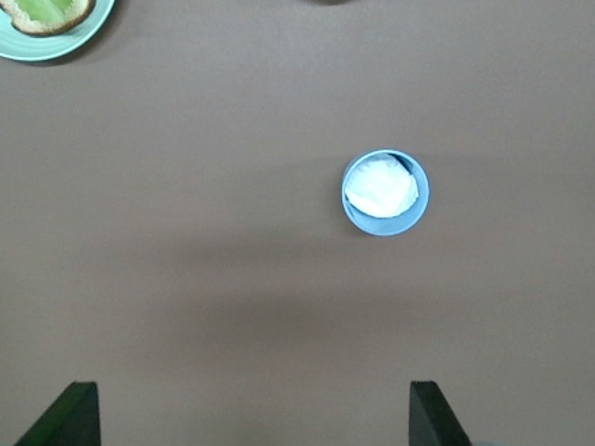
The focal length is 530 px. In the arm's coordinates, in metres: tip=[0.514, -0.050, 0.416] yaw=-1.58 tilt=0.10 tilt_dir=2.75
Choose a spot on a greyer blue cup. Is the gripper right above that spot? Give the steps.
Greyer blue cup: pixel (387, 192)
Where the gripper would land: (294, 179)
Offset right in the image ≈ 0.100 m
Offset up in the image ≈ -0.012 m
Image right, in the arm's axes = (cos(yaw), sin(yaw)) = (cos(-1.58), sin(-1.58)) = (-0.009, -1.000)
Image up, in the arm's axes = (-sin(yaw), cos(yaw)) = (1.000, -0.009)
Move = offset right × image right + offset up × image up = 0.100 × (-0.009, -1.000) + (-0.012) × (1.000, -0.009) = (-0.013, -0.100) m
Target = tip + move = (0.514, -0.050) + (-0.013, -0.100) = (0.501, -0.150) m
Length of the move = √((-0.013)² + (-0.100)²) = 0.101 m
Lined up (within 0.02 m)? 0.101 ≥ 0.02, so no
